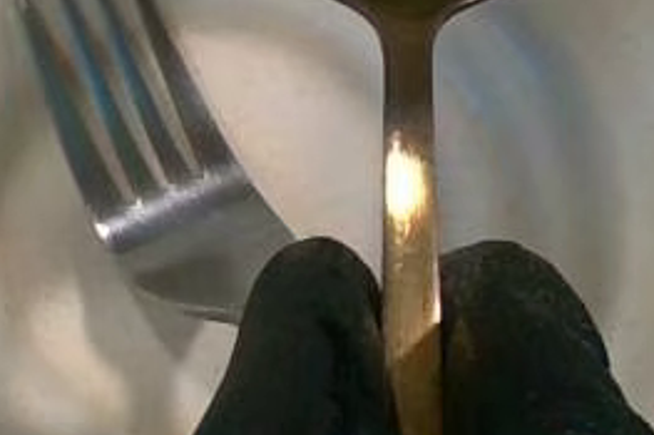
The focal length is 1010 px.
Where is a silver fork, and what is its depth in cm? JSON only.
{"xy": [182, 217], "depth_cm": 14.3}
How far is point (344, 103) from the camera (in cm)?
15.6
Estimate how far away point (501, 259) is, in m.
0.098
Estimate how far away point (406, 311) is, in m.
0.091
